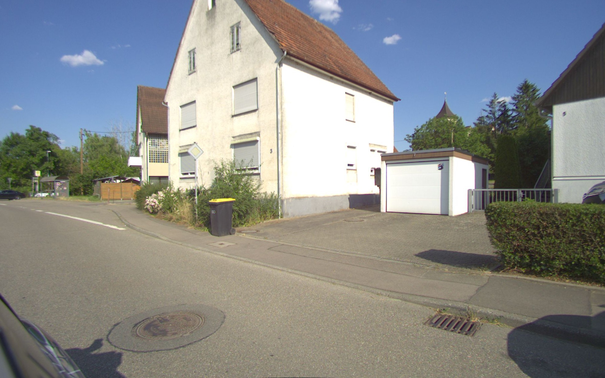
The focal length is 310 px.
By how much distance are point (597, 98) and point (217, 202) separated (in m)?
12.5

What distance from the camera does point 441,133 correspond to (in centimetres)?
6839

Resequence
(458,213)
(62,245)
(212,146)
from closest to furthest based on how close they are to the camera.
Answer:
(62,245) → (458,213) → (212,146)

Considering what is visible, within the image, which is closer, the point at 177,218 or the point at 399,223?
the point at 399,223

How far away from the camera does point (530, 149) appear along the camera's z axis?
18.6m

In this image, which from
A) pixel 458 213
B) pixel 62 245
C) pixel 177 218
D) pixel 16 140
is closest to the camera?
pixel 62 245

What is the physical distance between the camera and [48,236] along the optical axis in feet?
36.1

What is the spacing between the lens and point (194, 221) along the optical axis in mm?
11217

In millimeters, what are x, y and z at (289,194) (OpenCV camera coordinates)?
(-356, 275, 12965)

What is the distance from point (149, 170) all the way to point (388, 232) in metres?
27.8

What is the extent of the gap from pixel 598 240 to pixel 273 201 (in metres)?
9.92

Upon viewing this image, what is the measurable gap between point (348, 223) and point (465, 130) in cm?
6828

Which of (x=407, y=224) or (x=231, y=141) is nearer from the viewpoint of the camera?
(x=407, y=224)

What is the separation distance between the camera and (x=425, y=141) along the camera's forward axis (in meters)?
68.7

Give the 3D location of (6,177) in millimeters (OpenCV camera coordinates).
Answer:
(-48133, -1606, 51983)

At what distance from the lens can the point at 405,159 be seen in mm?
12966

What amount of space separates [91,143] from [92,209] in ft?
177

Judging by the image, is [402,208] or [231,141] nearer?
[402,208]

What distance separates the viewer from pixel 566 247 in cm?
461

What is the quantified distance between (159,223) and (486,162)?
51.5 ft

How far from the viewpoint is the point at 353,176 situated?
1659 cm

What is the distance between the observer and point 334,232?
31.5ft

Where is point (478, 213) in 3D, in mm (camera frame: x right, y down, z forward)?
(7756, 1063, 13470)
